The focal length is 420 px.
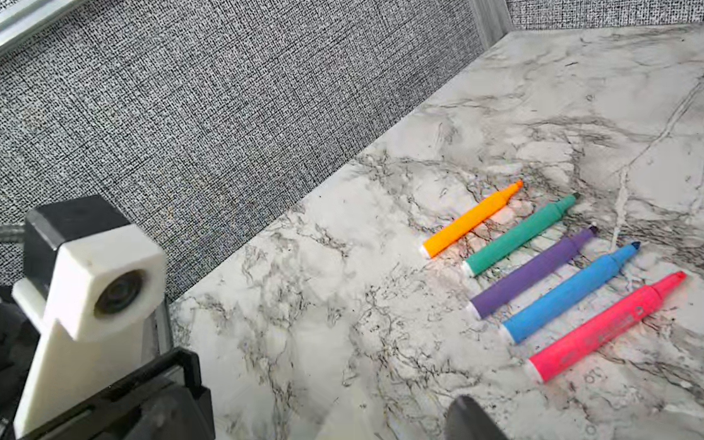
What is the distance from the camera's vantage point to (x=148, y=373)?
0.197 metres

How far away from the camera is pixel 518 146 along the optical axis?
0.497 metres

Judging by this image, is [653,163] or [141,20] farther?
[141,20]

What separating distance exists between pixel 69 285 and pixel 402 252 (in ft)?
1.164

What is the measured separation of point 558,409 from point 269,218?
0.516 meters

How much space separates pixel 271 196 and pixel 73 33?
35.2cm

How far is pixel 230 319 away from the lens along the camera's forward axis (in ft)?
1.682

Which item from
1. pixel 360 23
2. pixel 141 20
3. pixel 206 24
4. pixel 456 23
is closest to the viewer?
pixel 141 20

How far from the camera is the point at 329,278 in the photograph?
482mm

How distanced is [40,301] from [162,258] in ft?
0.150

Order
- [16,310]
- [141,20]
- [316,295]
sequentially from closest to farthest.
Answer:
1. [16,310]
2. [316,295]
3. [141,20]

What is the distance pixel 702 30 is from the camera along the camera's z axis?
1.619ft

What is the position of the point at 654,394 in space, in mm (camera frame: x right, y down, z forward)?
(175, 94, 271)

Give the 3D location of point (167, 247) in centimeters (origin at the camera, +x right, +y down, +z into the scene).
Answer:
(-29.0, 3.8, 64.5)

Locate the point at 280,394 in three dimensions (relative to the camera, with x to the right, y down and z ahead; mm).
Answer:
(-67, 147, 395)

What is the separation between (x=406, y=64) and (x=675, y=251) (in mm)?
523

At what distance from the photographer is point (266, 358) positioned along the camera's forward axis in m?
0.437

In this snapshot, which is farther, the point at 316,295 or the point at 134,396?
the point at 316,295

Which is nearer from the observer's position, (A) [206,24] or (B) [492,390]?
(B) [492,390]

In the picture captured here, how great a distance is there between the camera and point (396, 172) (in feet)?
1.897

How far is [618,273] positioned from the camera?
335 mm

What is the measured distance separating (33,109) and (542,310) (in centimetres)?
61.0

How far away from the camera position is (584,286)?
329 mm
